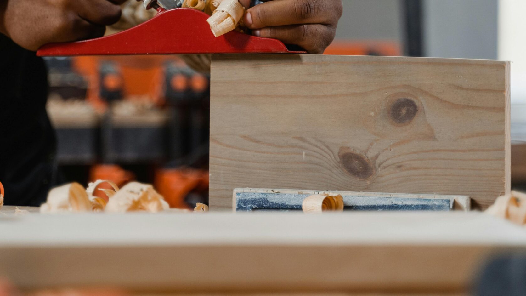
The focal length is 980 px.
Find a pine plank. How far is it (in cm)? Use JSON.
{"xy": [359, 125], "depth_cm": 72.2}
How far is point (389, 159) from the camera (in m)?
0.720
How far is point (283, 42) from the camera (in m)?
0.763
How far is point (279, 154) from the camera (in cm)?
73.3
